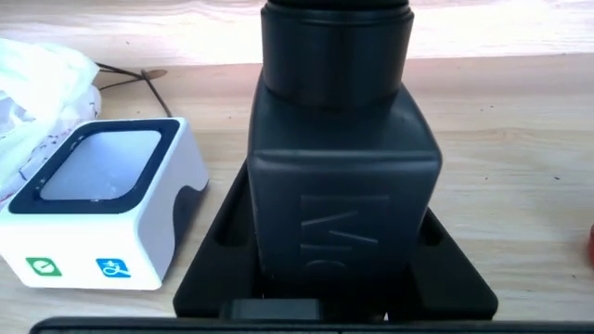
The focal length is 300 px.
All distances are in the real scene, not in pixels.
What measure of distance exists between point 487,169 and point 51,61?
21.00 inches

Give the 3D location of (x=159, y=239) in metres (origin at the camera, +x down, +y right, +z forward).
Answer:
(0.046, -0.086, 0.192)

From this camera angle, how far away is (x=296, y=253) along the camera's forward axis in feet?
0.23

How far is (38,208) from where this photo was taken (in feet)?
0.60

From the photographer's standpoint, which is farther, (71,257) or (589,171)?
(589,171)

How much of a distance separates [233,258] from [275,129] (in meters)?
0.04

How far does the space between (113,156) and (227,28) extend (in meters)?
0.38

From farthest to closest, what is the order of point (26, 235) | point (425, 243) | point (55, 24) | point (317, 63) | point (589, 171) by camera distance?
point (55, 24)
point (589, 171)
point (26, 235)
point (425, 243)
point (317, 63)

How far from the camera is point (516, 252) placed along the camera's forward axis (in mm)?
202

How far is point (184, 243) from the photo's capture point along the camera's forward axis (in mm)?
232

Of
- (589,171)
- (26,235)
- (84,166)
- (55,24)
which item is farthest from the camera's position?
(55,24)

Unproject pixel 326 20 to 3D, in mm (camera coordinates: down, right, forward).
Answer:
(-27, 6, 56)

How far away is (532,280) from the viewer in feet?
0.61

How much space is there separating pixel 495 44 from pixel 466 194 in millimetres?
345

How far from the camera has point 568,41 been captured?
444 millimetres

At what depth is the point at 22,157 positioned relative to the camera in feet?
0.95

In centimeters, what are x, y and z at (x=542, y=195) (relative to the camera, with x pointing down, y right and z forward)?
(2.2, 19.9, 24.0)

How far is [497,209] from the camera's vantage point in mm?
233

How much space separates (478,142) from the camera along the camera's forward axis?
0.988ft

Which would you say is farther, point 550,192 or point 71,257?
point 550,192

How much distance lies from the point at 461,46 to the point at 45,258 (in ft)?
1.84

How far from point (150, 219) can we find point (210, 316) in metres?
0.14
